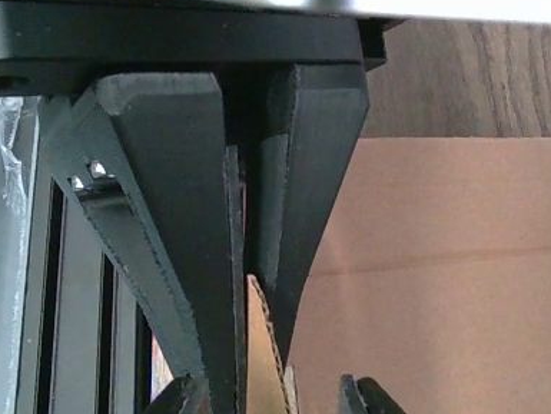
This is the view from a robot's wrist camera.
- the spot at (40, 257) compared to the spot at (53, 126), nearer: spot at (53, 126)
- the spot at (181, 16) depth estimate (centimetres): 9.1
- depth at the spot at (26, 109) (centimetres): 31.0
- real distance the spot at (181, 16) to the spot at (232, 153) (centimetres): 2.5
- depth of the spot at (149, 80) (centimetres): 8.8
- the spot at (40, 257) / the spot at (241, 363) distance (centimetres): 20.7
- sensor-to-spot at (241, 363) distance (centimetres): 11.2
